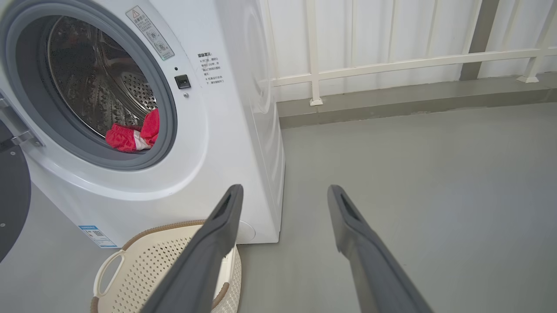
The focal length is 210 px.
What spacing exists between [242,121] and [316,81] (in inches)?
34.18

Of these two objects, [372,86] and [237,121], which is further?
[372,86]

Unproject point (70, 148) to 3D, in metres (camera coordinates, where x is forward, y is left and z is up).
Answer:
(0.459, 0.455, 0.017)

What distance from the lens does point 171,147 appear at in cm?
44.6

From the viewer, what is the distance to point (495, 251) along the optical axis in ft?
1.53

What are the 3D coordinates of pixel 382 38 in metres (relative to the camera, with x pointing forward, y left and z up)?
(1.016, -0.509, 0.565)

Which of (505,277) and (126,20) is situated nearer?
(126,20)

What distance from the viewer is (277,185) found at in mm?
632

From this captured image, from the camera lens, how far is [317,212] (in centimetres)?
66.1

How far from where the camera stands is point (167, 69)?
35.0 cm

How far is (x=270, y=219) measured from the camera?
521mm

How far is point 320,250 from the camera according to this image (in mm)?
555

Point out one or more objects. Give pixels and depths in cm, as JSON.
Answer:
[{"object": "white railing", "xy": [391, 65], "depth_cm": 105.3}, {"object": "clothes", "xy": [132, 134], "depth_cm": 51.5}, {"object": "low kerb", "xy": [413, 100], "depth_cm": 101.8}]

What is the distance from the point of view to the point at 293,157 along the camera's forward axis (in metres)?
0.94

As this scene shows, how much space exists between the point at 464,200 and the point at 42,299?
1233 millimetres

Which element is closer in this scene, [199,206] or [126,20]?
[126,20]

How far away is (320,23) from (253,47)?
2.396 ft

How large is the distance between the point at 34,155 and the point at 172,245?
0.38 meters
